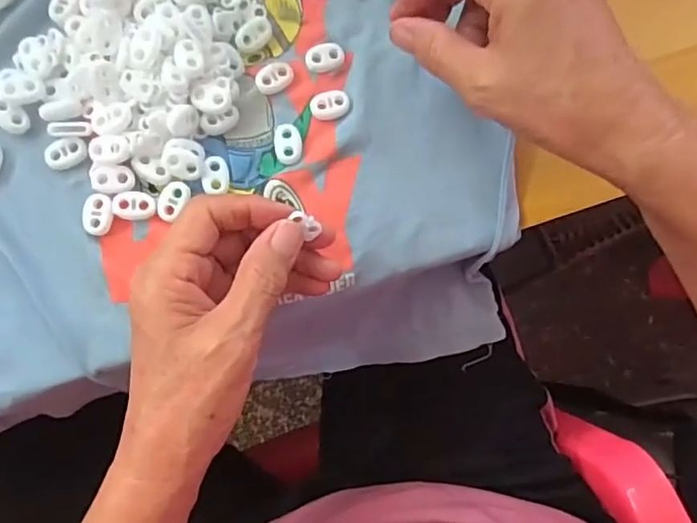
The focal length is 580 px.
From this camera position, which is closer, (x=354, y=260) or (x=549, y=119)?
(x=549, y=119)

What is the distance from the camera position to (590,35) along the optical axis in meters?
0.250

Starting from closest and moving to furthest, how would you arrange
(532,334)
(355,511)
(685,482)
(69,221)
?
1. (69,221)
2. (355,511)
3. (685,482)
4. (532,334)

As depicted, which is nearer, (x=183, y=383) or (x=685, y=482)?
(x=183, y=383)

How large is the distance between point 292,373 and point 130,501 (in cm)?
16.2

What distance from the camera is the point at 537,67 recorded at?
0.830 ft

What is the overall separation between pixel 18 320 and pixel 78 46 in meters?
0.149

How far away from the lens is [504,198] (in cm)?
33.8

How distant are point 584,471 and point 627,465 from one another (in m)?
0.037

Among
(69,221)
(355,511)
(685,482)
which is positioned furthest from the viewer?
(685,482)

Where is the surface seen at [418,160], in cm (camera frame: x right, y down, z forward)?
(4.0, -5.8, 33.7)

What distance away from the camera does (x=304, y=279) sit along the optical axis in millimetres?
293

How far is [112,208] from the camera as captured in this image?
30.3 cm

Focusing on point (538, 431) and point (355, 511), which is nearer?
point (355, 511)

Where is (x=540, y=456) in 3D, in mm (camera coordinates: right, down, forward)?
(143, 146, 441)

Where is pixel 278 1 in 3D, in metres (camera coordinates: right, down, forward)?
(-0.041, -0.151, 0.333)

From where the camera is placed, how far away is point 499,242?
341 mm

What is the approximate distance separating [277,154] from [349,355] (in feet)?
0.490

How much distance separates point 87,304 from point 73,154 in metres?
0.082

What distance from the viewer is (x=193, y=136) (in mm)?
315

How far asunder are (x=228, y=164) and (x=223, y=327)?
111 mm

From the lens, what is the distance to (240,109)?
325 mm

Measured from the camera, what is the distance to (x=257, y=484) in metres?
0.487
